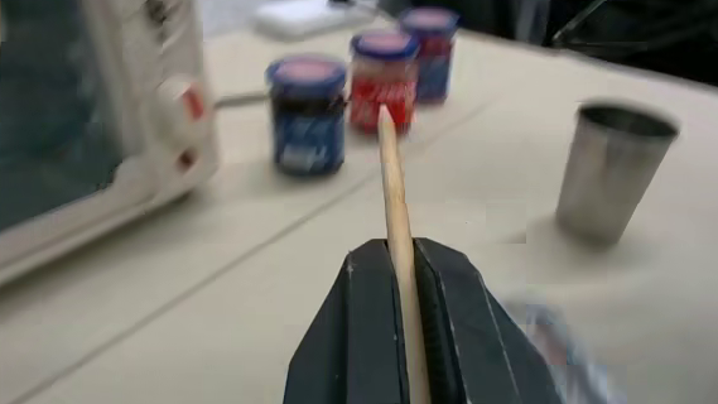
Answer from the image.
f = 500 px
Give me the width of the cup at (612, 169), please. In mm, please. -> It's about 53 mm across.
Seen from the camera, which is farther off, the wooden skewer at (393, 187) or the cup at (612, 169)? -> The cup is the farther one.
What is the true length of the cup at (612, 169), not its size in pixels? In mm, please. -> 96 mm, roughly.
